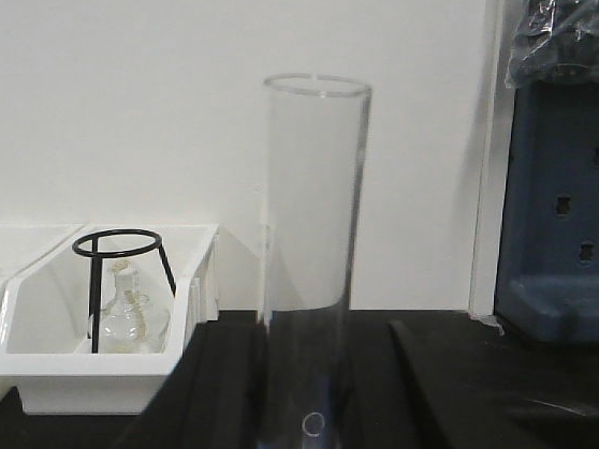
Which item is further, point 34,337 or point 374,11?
point 374,11

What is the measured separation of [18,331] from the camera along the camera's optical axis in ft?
1.479

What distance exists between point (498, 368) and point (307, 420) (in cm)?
49.4

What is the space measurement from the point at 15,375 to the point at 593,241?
1.988ft

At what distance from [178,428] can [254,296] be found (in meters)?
0.590

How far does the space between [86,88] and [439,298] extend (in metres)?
0.485

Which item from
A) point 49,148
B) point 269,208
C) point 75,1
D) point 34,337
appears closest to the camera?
point 269,208

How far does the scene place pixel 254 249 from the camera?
648mm

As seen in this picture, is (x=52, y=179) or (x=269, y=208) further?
(x=52, y=179)

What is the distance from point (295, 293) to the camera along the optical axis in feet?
0.337

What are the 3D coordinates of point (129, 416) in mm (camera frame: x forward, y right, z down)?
(461, -146, 165)

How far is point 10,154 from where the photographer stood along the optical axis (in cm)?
61.3

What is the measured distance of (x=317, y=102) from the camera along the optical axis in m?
0.094

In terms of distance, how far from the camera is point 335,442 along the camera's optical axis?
10.0cm

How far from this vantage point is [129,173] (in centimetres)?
62.1

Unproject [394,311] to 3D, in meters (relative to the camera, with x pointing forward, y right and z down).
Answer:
(0.669, 0.119, 0.109)

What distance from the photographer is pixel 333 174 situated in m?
0.098
